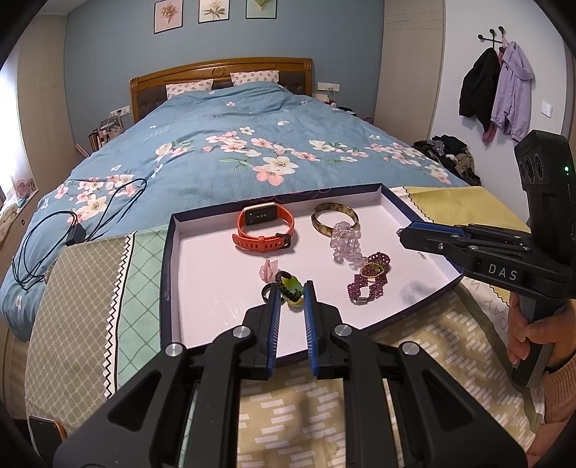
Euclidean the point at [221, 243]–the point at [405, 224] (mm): 243
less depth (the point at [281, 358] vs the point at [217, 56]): point at [281, 358]
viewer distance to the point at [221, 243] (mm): 247
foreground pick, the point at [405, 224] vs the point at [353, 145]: point at [405, 224]
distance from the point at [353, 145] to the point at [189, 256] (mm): 806
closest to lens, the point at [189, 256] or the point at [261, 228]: point at [189, 256]
